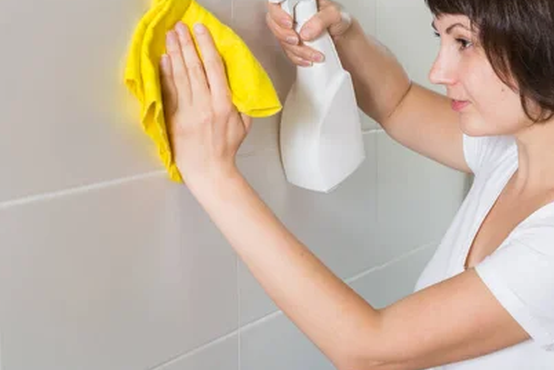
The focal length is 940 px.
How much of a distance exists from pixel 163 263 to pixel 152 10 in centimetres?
31

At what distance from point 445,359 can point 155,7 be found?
53cm

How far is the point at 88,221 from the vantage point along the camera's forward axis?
1.04 m

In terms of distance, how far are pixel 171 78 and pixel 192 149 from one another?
0.28ft

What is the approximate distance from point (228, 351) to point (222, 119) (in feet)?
1.18

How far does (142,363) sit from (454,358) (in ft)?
1.22

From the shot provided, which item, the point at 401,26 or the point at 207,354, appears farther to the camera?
the point at 401,26

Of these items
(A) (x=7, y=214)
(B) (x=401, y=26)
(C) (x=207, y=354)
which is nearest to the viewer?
(A) (x=7, y=214)

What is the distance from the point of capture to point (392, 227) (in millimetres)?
1658

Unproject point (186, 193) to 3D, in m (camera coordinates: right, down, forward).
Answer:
(-0.11, 0.01, 1.17)

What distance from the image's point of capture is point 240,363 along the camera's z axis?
51.0 inches

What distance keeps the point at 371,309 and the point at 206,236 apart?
0.83 ft

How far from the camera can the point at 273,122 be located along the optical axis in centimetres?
130

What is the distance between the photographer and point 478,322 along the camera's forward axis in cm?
109

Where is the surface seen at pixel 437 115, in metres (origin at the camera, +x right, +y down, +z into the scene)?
(0.25, -0.11, 1.48)

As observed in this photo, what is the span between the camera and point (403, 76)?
148 centimetres

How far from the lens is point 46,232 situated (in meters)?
0.98

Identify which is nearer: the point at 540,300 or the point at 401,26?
the point at 540,300

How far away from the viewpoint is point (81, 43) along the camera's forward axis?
1008 millimetres

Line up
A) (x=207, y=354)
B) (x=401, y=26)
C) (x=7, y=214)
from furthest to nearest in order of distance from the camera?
(x=401, y=26) → (x=207, y=354) → (x=7, y=214)

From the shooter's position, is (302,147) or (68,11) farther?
(302,147)

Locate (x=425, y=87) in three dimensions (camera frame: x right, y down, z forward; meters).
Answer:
(0.26, -0.17, 1.61)

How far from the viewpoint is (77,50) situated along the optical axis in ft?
3.30
